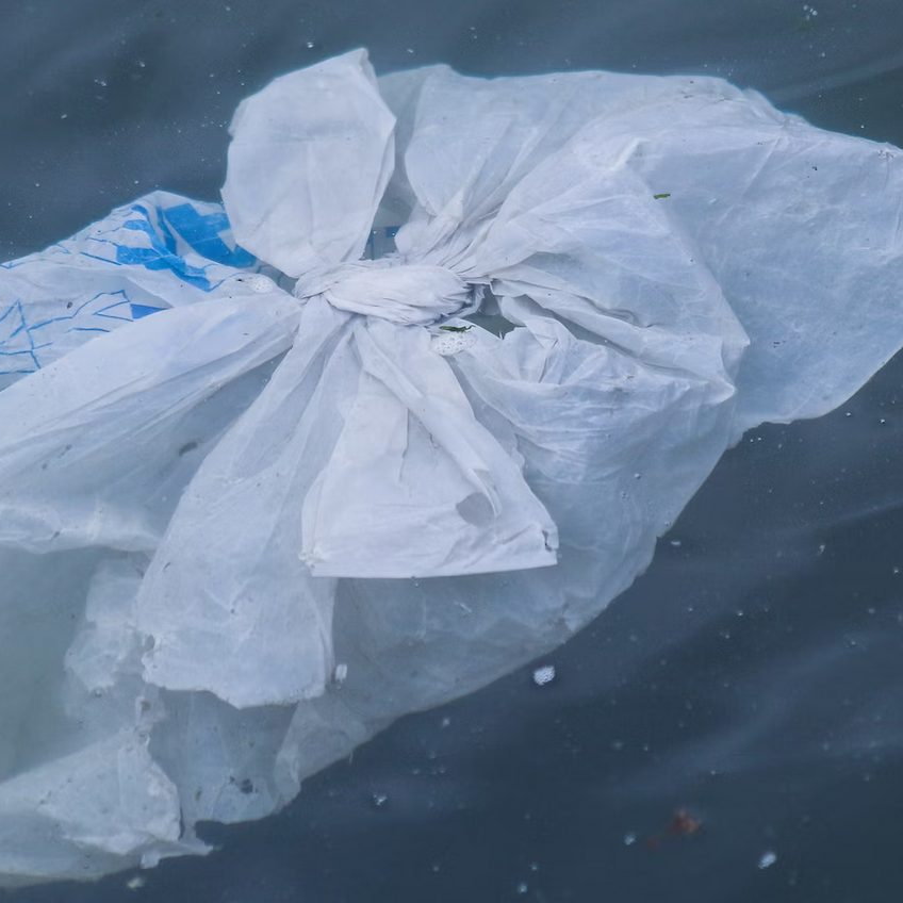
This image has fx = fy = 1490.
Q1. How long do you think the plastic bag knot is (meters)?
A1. About 0.06 m.

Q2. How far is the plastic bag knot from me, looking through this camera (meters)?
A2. About 0.46 m.

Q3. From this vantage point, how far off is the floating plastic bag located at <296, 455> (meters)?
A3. About 0.45 m.

